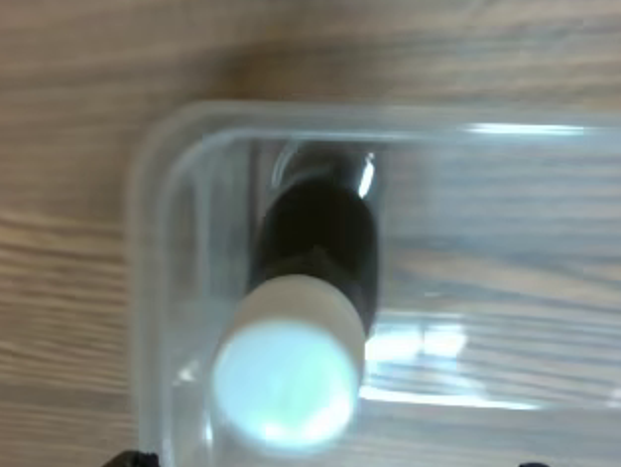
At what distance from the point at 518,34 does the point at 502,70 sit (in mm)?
12

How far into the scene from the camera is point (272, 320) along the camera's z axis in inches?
4.88

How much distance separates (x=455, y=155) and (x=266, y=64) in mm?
71

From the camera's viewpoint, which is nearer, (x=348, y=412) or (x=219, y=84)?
(x=348, y=412)

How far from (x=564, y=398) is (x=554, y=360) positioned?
17mm

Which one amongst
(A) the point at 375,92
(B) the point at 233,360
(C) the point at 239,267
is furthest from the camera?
(C) the point at 239,267

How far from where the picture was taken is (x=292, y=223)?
0.164m

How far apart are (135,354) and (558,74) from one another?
185 mm

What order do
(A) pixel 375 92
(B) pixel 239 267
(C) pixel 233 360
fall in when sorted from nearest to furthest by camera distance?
(C) pixel 233 360 → (A) pixel 375 92 → (B) pixel 239 267

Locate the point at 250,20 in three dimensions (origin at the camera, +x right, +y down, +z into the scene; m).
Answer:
(-0.019, -0.069, 0.213)

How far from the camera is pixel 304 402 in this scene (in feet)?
0.403

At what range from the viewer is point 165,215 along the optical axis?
0.770ft

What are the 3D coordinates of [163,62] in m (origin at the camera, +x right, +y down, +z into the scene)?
(-0.049, -0.057, 0.219)

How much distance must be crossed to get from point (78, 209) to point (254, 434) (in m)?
0.142

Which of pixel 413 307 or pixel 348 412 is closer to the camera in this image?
pixel 348 412

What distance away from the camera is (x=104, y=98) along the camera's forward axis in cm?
22.4

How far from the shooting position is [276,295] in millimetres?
130

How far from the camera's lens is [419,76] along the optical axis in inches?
8.44

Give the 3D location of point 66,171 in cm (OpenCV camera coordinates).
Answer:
(-8.6, -2.2, 23.2)

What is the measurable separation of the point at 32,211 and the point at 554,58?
189 mm

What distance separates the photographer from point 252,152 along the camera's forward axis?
22.6cm

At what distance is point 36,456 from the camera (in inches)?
10.65

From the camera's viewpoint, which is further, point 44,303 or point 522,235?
point 44,303
